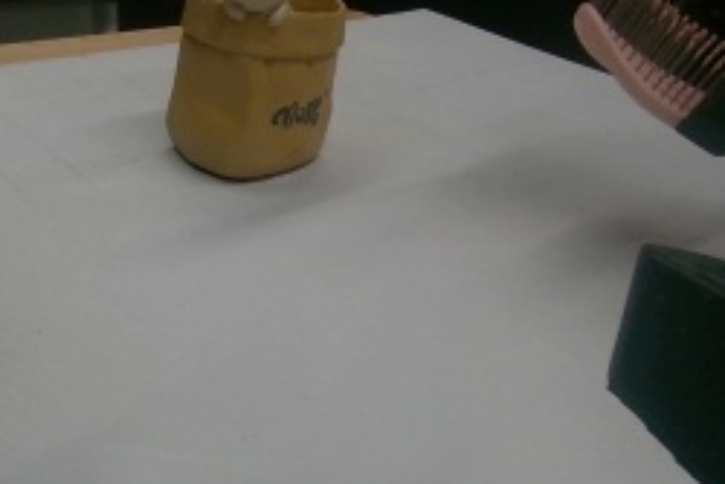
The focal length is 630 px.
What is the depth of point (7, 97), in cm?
35.7
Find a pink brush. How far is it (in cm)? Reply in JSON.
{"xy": [668, 59], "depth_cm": 24.4}
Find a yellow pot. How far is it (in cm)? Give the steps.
Pixel: (250, 105)
Opposite edges: (239, 179), (264, 19)
Span in pixels = √((264 - 239)² + (179 - 19)²) = 162 px
True span ≈ 7.2 cm
Depth = focal length · true span / span in pixels = 630 · 7.2 / 162 = 28.0 cm
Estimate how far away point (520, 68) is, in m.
0.550
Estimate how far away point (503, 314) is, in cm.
24.9
